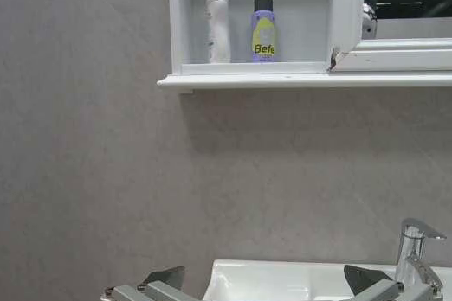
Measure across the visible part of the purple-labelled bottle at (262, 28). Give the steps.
True span ≈ 4.1 cm
Edge pixels: (252, 28), (275, 28)
Span in pixels = 275 - 252 = 23 px
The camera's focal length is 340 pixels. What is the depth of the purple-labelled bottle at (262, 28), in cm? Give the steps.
Depth = focal length * true span / span in pixels = 340 * 4.1 / 23 = 60.6 cm
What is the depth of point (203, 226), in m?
0.760
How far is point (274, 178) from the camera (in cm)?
72.0
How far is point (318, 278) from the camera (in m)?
0.721
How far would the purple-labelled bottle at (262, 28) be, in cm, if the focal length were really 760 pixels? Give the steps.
Depth = focal length * true span / span in pixels = 760 * 4.1 / 23 = 135.5 cm
